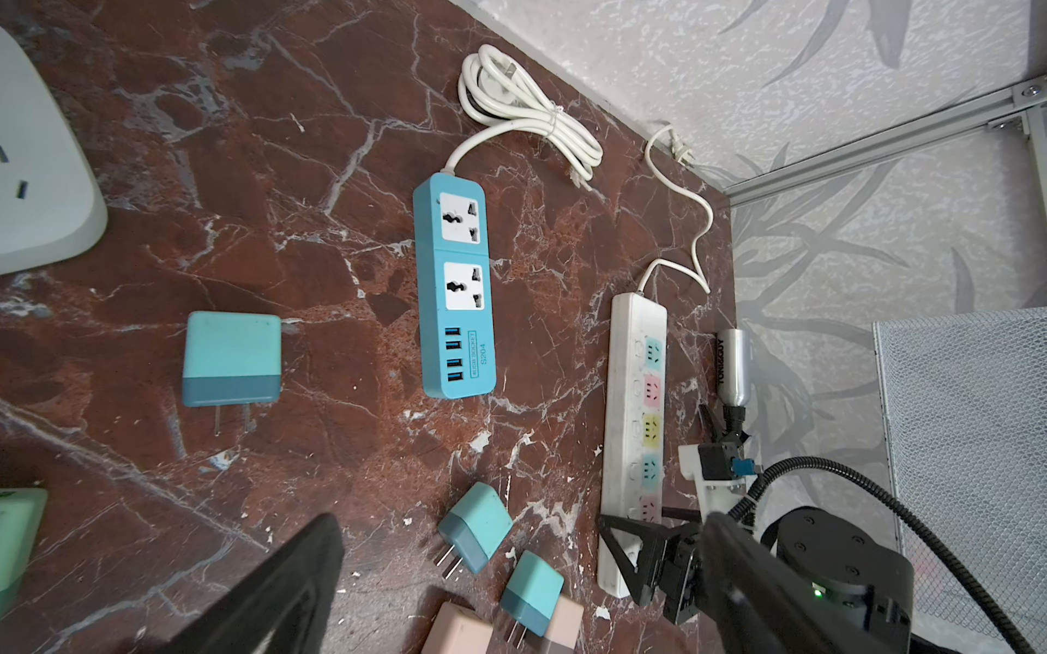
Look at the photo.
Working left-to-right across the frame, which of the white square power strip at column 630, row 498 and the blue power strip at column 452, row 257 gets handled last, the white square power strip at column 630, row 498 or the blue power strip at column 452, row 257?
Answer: the white square power strip
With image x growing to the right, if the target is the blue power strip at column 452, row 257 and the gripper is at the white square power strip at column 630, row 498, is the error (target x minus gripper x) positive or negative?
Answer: negative
